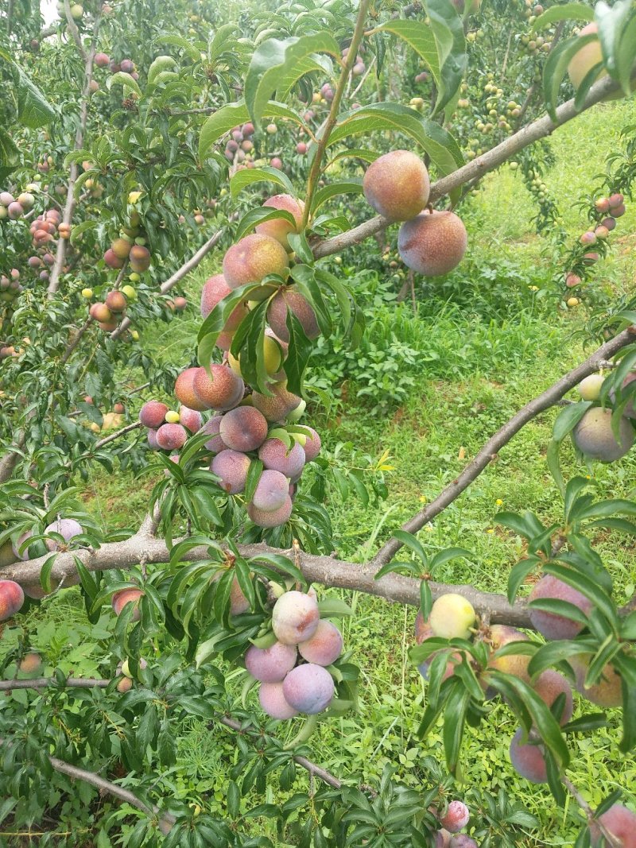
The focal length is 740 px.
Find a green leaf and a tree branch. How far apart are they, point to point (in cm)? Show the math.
Green leaf: pixel (405, 125), depth ~ 48.3 cm
Tree branch: pixel (473, 165), depth ~ 47.0 cm
Gap across the image ~ 5.2 cm
Depth gap = 48.3 - 47.0 = 1.3 cm
Total distance = sqrt(gap across the image**2 + depth gap**2) = sqrt(5.2**2 + 1.3**2) = 5.4 cm
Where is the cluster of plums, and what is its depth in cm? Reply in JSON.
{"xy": [502, 636], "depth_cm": 49.5}
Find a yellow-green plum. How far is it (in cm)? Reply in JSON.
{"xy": [397, 185], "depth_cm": 49.9}
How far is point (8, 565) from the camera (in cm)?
73.0
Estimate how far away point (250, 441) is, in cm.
62.8
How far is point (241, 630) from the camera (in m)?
0.602
